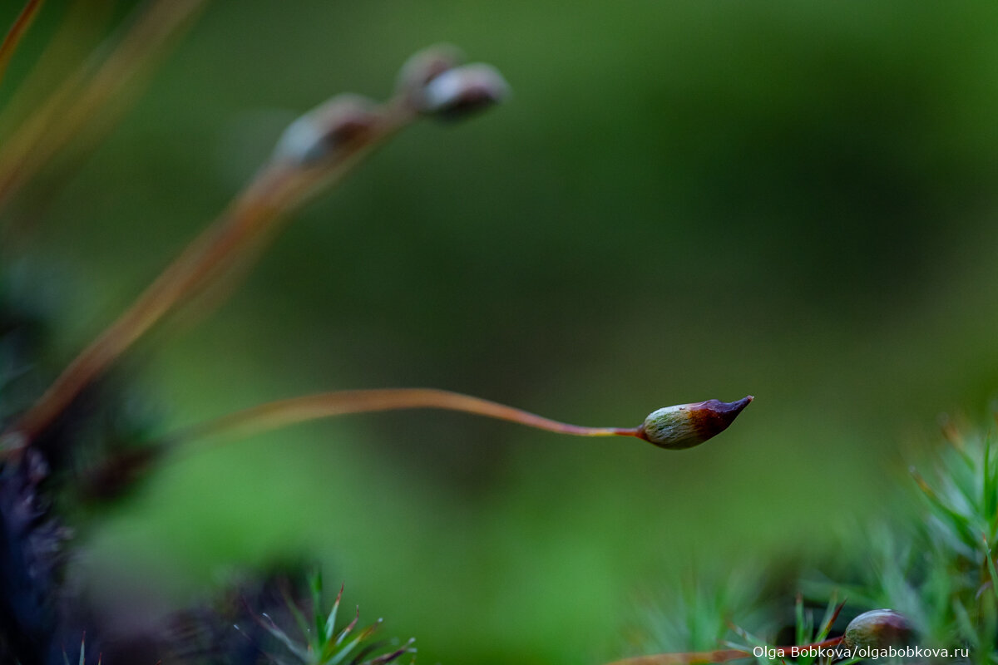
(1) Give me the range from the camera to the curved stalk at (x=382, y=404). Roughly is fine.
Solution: 5 cm
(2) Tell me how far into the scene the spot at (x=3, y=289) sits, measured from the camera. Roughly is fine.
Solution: 6 cm
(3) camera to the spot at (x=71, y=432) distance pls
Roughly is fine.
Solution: 5 cm
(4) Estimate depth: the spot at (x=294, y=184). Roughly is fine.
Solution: 6 cm
